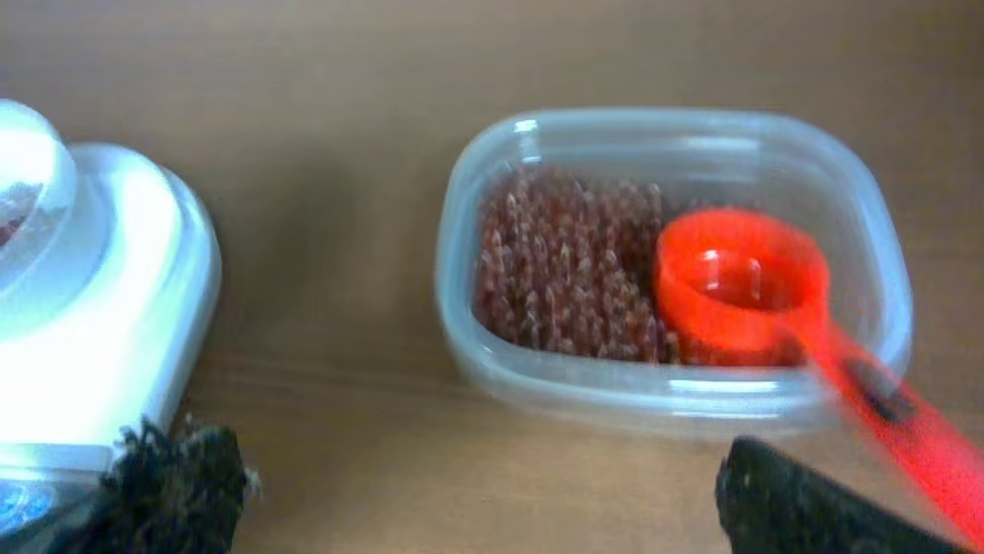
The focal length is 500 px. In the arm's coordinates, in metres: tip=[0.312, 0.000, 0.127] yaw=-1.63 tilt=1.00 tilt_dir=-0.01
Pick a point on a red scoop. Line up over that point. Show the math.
Red scoop: pixel (746, 285)
Going straight down, the gripper lands at: (514, 534)
Gap right in the picture: about 0.099 m
Gap up in the picture: about 0.087 m
Picture right, in the arm's axes = (cos(yaw), sin(yaw)) = (cos(-1.63), sin(-1.63)) = (-0.059, -0.998)
Picture up, in the arm's axes = (-sin(yaw), cos(yaw)) = (0.998, -0.059)
Move = gap right * picture right + gap up * picture up = 0.099 * (-0.059, -0.998) + 0.087 * (0.998, -0.059) = (0.081, -0.104) m
Goal = tip + move = (0.312, 0.000) + (0.081, -0.104) = (0.393, -0.104) m
Distance to move = sqrt(0.081^2 + (-0.104)^2) = 0.132 m
Lined up to begin with (within 0.02 m)? 0.132 >= 0.02, so no
